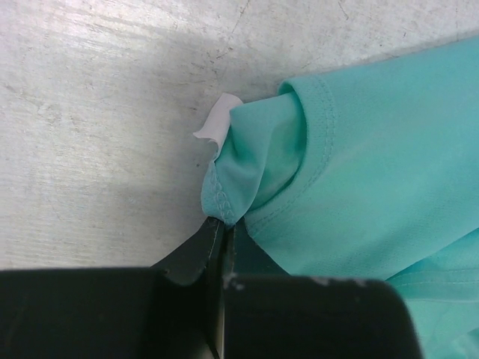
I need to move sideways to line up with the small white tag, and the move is 0.5 centimeters left.
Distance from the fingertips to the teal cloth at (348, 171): 6.3 centimeters.
